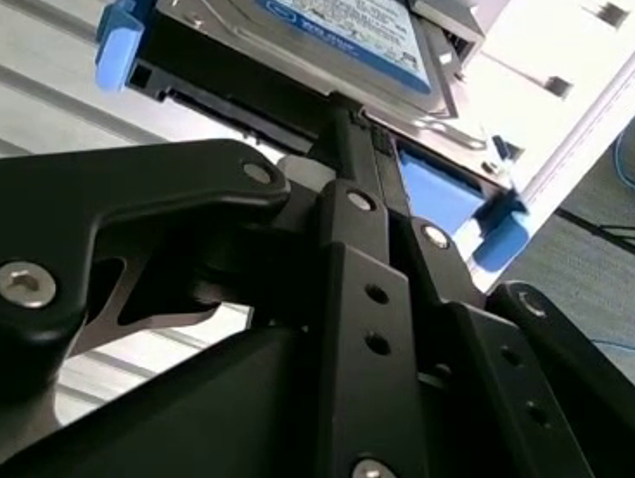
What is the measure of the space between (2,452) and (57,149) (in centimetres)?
31.9

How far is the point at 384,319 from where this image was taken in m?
0.09

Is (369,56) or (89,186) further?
(369,56)

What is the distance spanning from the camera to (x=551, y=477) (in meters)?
0.08

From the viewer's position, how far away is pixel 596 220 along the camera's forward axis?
4.479 ft

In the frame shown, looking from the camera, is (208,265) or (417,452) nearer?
(417,452)

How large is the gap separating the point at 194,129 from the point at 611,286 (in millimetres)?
1297

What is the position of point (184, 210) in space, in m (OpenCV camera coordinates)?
(-0.019, -0.004, 0.097)

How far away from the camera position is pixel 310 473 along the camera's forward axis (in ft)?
0.22

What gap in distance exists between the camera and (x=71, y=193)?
0.284 feet

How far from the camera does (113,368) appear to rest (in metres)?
0.44

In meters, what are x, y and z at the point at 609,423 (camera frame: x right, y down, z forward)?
(0.041, 0.026, 0.099)

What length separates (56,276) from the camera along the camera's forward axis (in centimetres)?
7.4

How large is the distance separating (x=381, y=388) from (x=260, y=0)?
0.443ft

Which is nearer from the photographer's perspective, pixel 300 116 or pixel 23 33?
pixel 300 116

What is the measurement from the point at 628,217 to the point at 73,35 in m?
1.27

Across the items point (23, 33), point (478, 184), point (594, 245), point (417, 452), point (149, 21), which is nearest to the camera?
point (417, 452)

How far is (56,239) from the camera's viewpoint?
0.08 metres

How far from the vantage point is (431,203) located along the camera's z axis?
0.18 metres

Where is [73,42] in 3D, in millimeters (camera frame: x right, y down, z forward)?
(-115, -92, 314)

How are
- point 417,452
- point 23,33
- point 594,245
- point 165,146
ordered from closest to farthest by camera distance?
point 417,452, point 165,146, point 23,33, point 594,245

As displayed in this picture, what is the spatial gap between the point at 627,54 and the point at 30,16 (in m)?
0.28

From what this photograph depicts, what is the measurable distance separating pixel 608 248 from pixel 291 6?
4.376 feet
